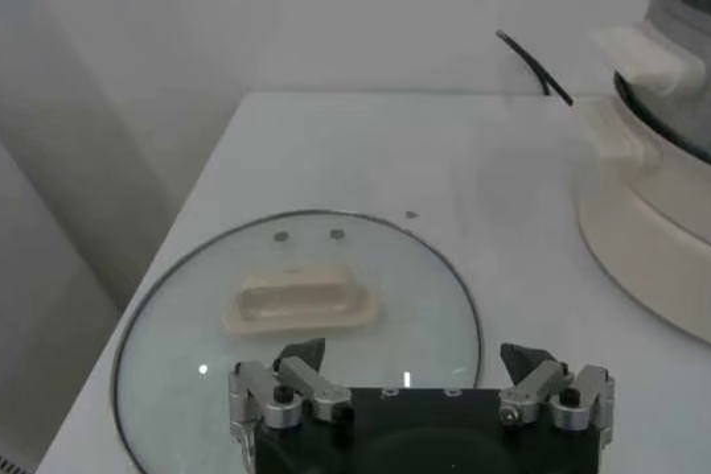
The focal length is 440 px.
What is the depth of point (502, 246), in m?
0.429
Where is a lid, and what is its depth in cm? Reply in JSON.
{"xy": [307, 275], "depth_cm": 32.2}
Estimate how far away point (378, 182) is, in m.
0.495
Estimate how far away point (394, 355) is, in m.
0.337
